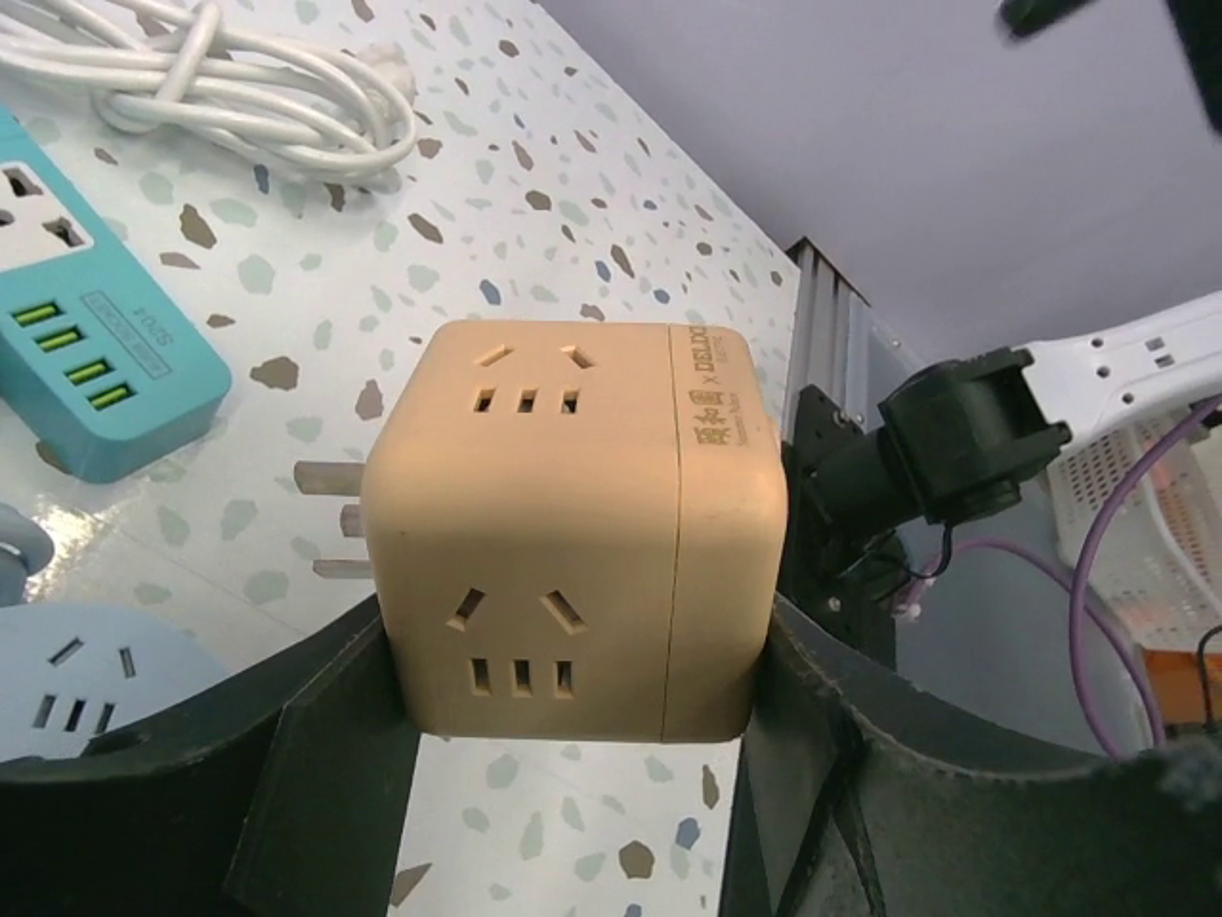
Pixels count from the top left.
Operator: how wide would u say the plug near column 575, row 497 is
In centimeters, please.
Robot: Just about 5.5 cm.
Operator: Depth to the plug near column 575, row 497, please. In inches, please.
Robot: Estimated at 3.8 in.
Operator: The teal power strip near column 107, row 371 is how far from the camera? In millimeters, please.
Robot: That's 226 mm.
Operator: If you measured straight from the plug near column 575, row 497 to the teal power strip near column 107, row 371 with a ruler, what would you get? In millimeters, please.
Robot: It's about 203 mm.
